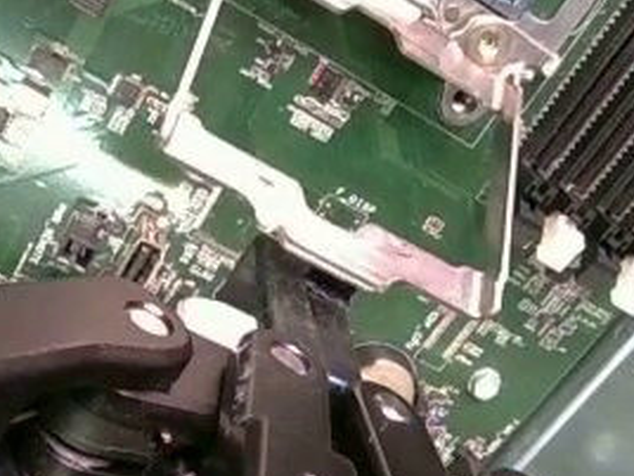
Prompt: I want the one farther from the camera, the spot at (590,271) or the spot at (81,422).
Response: the spot at (590,271)

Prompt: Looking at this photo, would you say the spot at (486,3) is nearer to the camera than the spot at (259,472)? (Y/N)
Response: N

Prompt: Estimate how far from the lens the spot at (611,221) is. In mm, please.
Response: about 201 mm

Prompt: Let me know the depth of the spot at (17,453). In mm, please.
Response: about 103 mm

